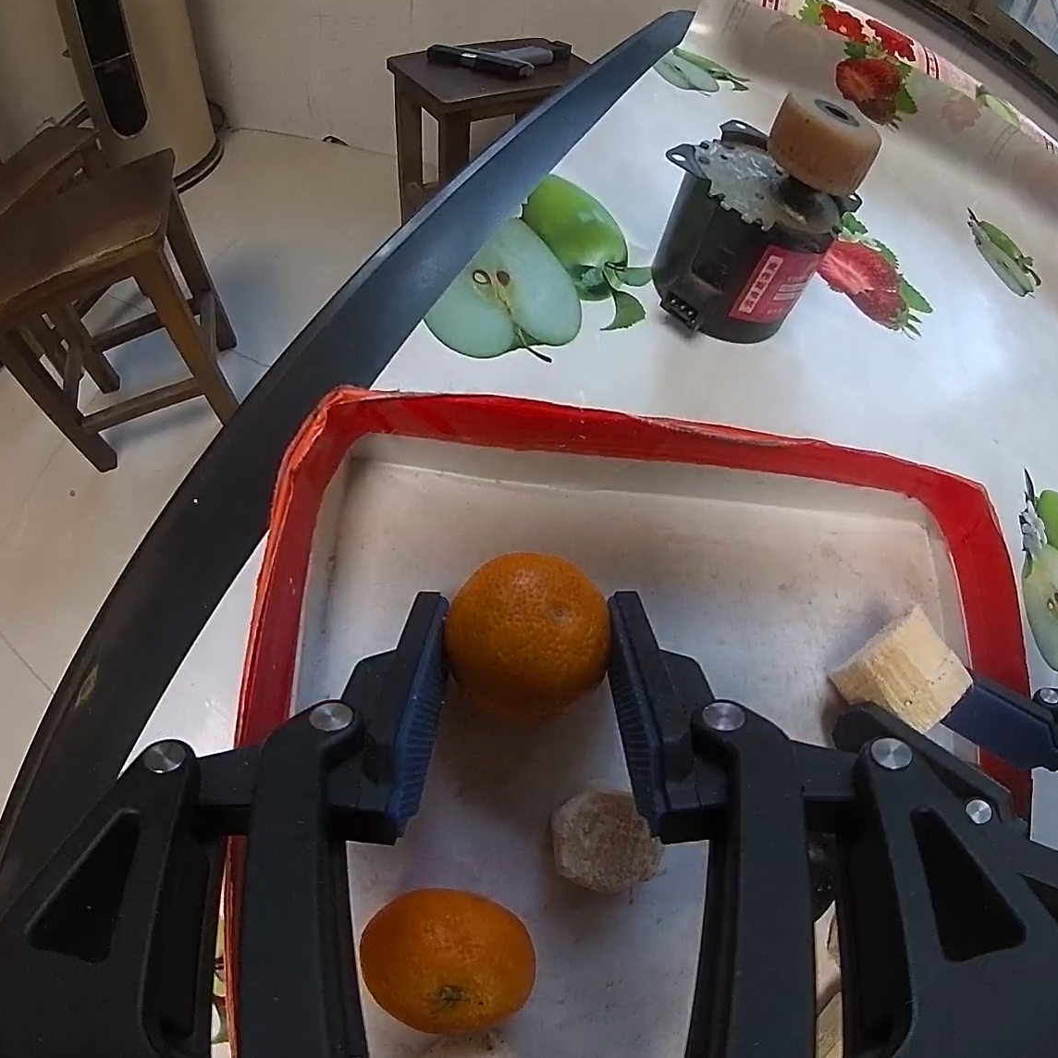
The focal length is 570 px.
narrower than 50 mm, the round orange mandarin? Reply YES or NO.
YES
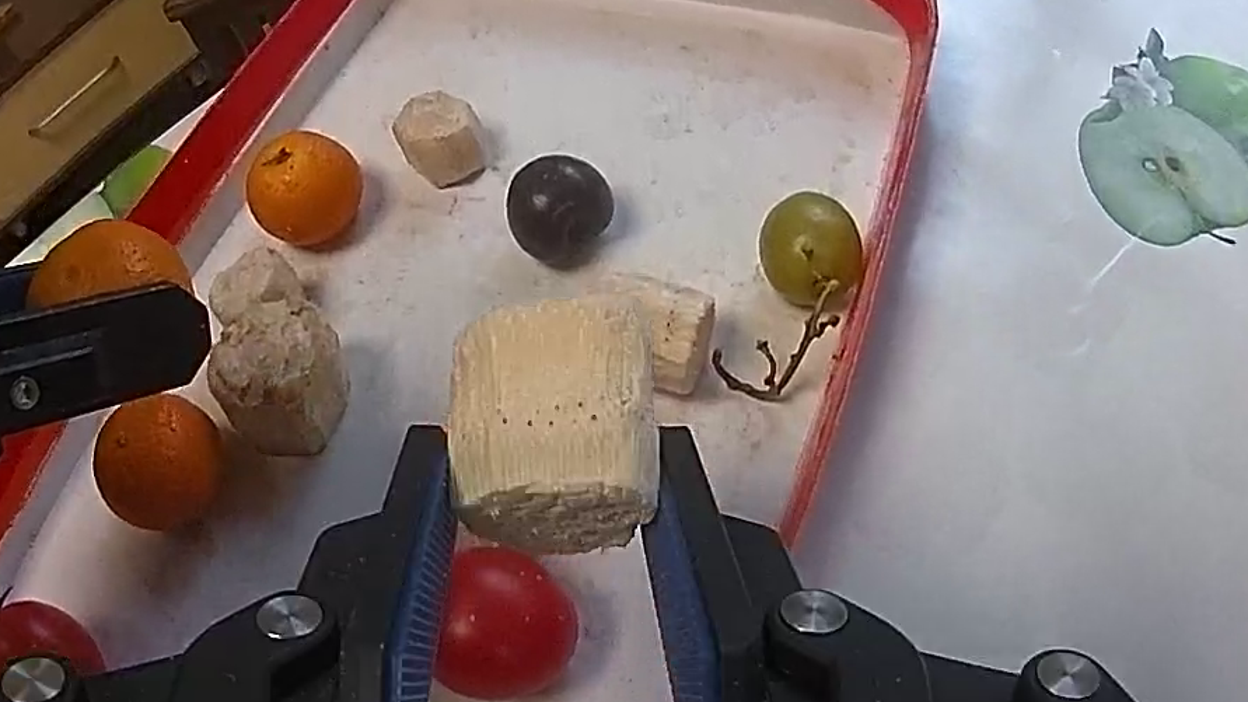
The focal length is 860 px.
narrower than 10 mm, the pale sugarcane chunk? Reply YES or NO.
NO
